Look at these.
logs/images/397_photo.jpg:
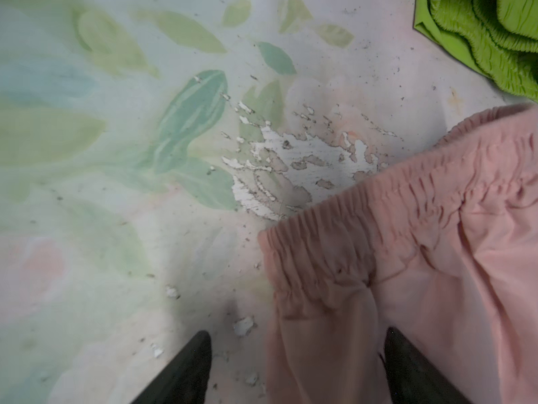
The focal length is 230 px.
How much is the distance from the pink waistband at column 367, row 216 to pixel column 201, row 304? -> 97 mm
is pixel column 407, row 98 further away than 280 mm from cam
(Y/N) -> N
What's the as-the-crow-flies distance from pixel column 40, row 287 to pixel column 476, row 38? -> 339 mm
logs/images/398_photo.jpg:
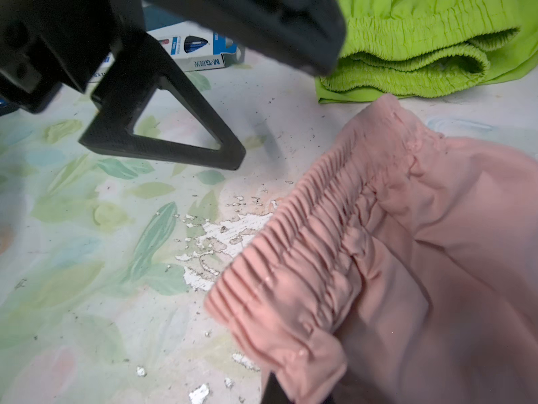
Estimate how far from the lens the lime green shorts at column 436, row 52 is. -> 211 mm
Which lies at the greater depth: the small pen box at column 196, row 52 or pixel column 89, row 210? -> the small pen box at column 196, row 52
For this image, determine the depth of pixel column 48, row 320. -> 176 mm
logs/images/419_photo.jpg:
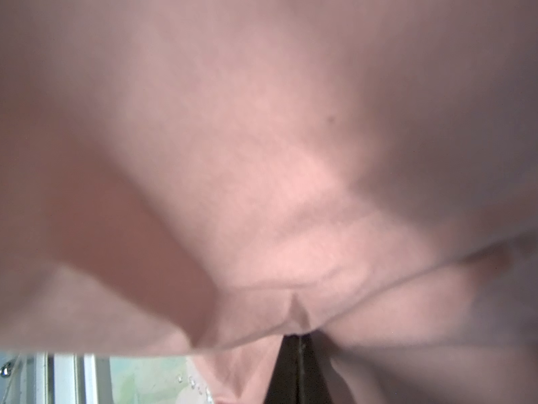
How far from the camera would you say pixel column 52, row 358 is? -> 179 mm
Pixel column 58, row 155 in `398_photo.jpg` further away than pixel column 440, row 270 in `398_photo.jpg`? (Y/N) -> Y
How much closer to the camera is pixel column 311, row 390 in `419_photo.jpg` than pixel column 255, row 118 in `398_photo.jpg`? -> 187 mm
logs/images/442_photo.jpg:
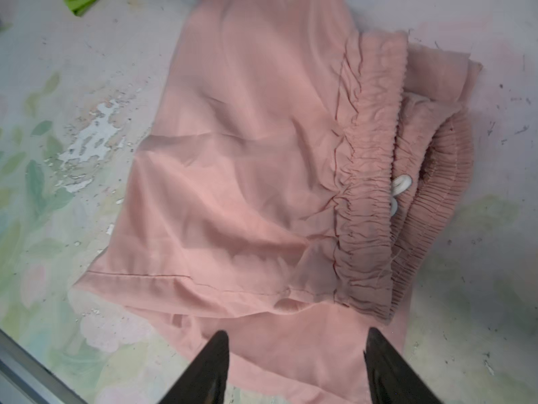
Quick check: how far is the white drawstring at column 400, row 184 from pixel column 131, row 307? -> 223 mm
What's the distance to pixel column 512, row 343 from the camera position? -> 165 mm
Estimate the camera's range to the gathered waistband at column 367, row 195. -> 159 mm
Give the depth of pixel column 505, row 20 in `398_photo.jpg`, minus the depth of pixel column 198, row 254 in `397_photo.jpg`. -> 70 mm
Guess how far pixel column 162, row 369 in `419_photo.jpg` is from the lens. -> 143 mm
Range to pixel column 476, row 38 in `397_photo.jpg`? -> 188 mm
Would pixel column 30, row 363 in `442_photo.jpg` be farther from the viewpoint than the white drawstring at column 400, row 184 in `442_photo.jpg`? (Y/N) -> Y
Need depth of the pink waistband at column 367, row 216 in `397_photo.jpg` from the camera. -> 114 mm
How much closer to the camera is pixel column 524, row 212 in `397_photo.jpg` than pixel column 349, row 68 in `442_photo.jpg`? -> 49 mm
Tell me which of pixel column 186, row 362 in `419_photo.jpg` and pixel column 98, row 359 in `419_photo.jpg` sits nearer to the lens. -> pixel column 186, row 362 in `419_photo.jpg`
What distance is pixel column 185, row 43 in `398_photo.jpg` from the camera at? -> 290 mm
